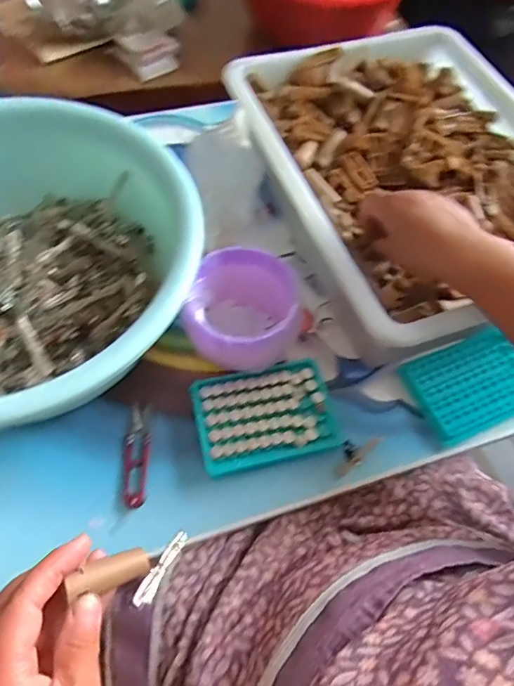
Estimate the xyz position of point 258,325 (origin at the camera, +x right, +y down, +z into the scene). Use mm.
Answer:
(2, -20, 534)

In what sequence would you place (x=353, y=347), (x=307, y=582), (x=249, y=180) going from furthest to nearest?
(x=249, y=180), (x=353, y=347), (x=307, y=582)

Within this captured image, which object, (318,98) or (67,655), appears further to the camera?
(318,98)

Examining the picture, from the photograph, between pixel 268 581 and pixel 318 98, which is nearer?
pixel 268 581

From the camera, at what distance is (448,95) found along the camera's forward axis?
1.940 ft

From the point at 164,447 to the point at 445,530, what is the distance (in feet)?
0.887

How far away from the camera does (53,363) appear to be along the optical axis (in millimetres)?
454

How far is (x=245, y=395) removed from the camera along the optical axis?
0.475 m

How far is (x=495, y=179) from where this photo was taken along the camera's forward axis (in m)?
0.530

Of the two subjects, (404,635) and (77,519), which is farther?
(77,519)

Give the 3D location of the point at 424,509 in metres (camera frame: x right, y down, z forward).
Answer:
(0.159, 0.157, 0.456)

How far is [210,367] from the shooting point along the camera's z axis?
0.510 metres

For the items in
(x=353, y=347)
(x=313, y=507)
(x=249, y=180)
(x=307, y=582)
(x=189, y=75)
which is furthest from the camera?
(x=189, y=75)

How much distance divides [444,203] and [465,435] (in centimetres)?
22.5

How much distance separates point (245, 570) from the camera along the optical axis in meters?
0.412

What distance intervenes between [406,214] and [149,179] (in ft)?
0.849

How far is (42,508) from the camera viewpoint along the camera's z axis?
43.2 centimetres

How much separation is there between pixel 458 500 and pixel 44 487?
15.18 inches

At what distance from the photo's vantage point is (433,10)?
3.874 ft

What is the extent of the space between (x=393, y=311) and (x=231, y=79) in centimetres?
33.4

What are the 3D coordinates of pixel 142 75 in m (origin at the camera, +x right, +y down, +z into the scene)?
(-0.184, -0.428, 0.771)

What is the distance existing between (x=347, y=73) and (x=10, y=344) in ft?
1.616

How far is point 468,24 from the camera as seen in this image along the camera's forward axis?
1.136m
